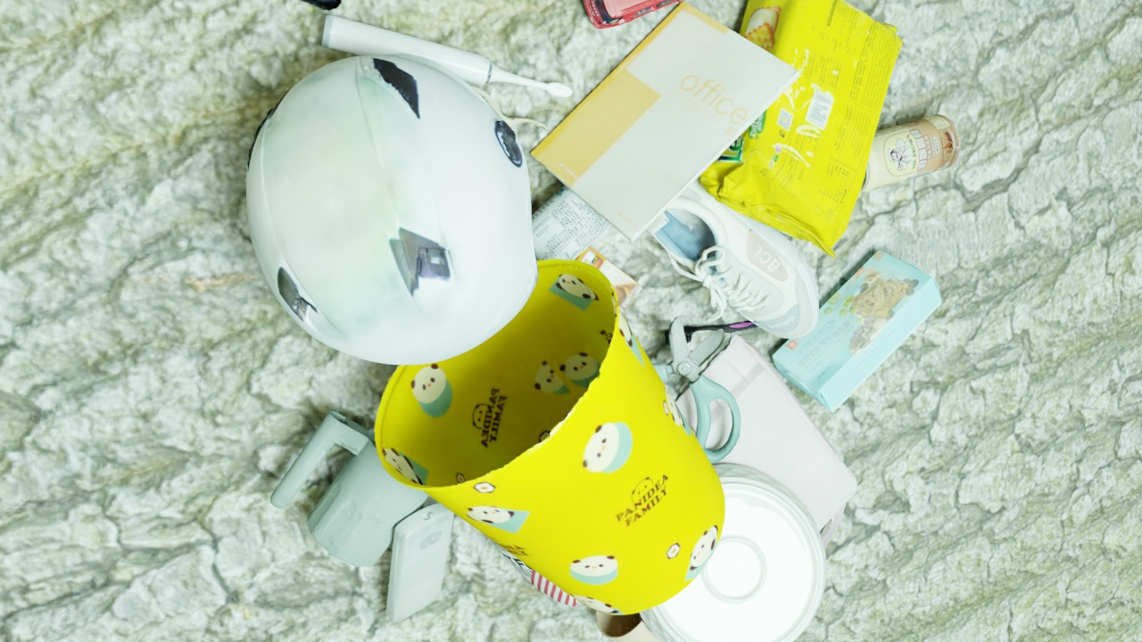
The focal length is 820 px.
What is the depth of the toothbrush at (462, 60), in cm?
71.3
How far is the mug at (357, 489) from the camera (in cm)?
76.1
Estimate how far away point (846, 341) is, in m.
0.854
